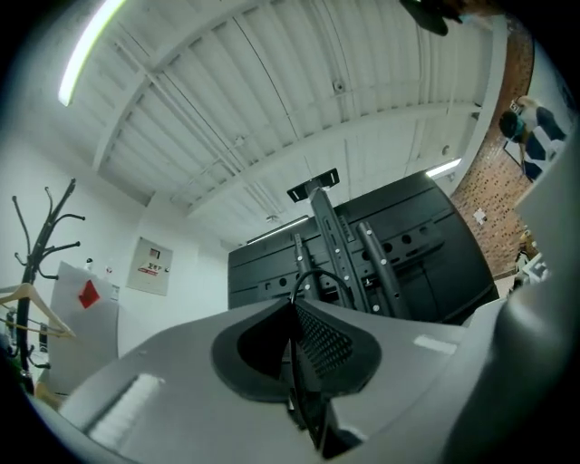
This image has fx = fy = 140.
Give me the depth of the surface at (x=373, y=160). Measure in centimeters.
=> Around 177.2 cm.
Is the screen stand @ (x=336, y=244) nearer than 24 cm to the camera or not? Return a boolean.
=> false
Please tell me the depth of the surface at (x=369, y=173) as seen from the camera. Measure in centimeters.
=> I'd estimate 199.0 cm.
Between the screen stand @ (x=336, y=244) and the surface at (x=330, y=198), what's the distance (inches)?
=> The distance is about 84.2 in.
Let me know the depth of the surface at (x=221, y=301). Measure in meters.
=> Depth: 1.952 m.
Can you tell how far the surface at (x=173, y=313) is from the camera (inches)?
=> Somewhere near 45.1 in.
